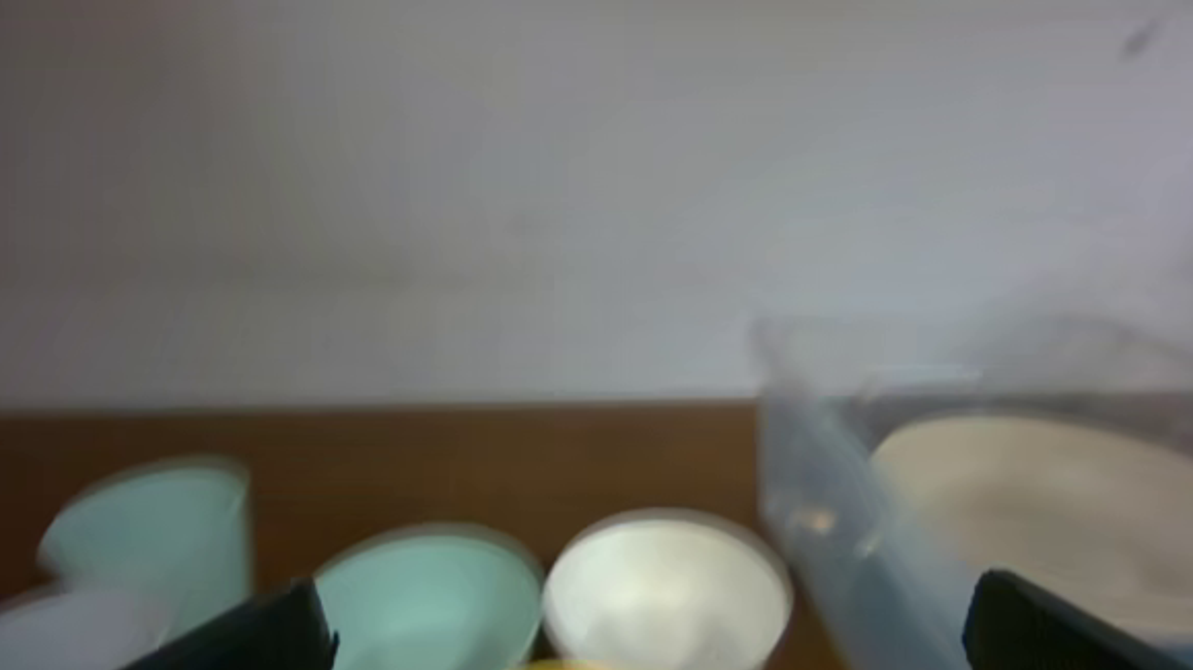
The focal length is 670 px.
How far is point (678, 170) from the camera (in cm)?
57.4
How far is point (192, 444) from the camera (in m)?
0.551
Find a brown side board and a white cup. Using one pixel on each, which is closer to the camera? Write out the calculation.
Brown side board: at (526, 471), depth: about 53.0 cm
White cup: at (668, 586), depth: about 39.0 cm
Comparison: 39.0 < 53.0
Closer to the camera: white cup
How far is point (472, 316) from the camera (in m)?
0.606
